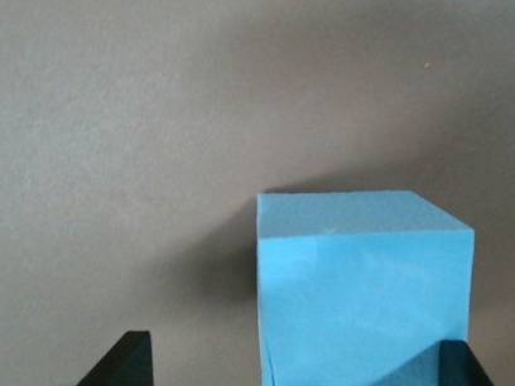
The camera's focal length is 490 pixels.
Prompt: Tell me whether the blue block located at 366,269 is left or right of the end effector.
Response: right

